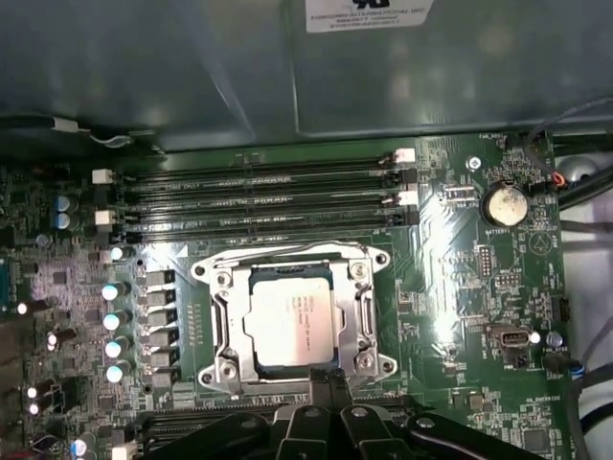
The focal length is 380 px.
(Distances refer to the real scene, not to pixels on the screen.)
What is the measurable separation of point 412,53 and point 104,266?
177mm

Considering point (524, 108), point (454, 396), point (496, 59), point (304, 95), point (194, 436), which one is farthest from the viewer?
point (454, 396)

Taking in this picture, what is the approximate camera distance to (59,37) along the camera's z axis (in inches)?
3.74

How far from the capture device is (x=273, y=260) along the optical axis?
0.20 meters

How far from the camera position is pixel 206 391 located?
0.645ft

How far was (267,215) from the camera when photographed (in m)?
0.20

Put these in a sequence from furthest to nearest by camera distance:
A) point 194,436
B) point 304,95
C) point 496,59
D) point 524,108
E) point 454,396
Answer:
1. point 454,396
2. point 524,108
3. point 304,95
4. point 496,59
5. point 194,436

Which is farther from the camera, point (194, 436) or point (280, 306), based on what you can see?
point (280, 306)

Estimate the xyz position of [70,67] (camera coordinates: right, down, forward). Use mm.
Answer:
(-70, -49, 111)

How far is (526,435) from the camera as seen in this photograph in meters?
0.20

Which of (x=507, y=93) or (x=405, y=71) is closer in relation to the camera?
(x=405, y=71)

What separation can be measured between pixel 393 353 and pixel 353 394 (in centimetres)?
2.9

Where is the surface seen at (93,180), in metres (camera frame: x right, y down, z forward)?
(-0.103, -0.026, 0.182)

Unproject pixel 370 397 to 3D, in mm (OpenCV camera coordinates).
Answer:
(33, 84, 195)

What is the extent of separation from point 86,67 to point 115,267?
115mm

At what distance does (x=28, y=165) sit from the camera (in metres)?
0.18

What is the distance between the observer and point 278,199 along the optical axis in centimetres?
19.6

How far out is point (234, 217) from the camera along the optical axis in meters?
0.20

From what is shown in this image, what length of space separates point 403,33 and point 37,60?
10.3 cm

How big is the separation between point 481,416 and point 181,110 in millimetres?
207

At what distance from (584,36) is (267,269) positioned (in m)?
0.15

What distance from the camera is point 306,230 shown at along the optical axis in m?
0.20

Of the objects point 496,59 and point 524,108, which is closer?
point 496,59
